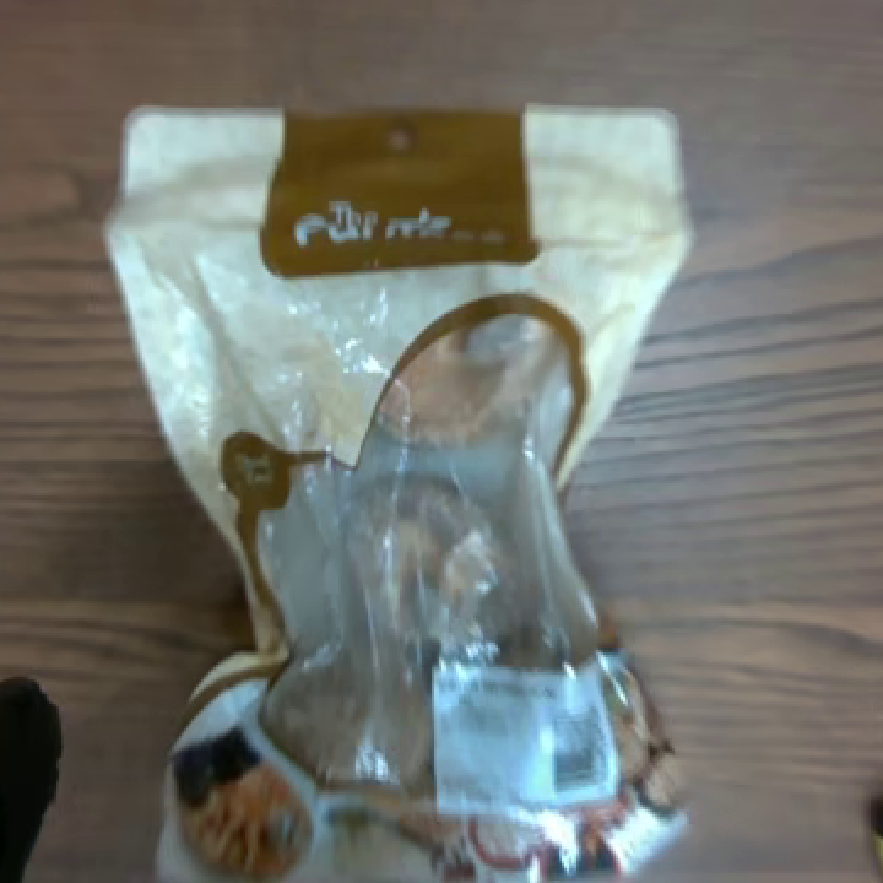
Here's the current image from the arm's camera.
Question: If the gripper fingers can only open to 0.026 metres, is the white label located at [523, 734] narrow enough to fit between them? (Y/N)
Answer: N

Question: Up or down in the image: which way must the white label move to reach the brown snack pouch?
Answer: Up

